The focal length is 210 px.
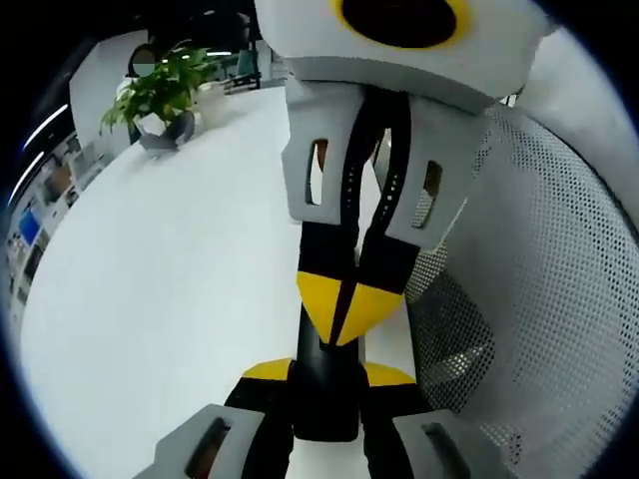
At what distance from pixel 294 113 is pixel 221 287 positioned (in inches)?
5.85

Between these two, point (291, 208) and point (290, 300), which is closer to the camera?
point (291, 208)

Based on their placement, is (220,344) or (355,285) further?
(220,344)

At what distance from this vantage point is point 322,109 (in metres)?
0.071

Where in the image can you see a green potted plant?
(160, 95)

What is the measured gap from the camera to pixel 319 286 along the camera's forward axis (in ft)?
0.357

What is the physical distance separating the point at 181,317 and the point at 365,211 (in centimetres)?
21.1

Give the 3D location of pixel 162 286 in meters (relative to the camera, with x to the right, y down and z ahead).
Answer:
(-0.167, 0.030, 0.159)

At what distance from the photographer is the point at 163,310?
0.145 metres

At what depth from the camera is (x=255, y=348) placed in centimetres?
13.6

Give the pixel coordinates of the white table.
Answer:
[150,299]

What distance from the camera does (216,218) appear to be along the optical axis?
217mm

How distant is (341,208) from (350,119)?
3.9cm

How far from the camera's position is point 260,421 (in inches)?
2.08

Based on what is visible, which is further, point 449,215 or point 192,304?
point 192,304

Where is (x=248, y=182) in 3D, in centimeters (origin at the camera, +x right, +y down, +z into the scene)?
(-11.2, -10.2, 26.1)

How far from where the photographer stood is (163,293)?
15.5 centimetres

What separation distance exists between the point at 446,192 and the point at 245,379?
0.393ft

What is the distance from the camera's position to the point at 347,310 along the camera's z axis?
11.6 centimetres

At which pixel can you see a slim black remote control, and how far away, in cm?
(324, 404), 9.4 cm
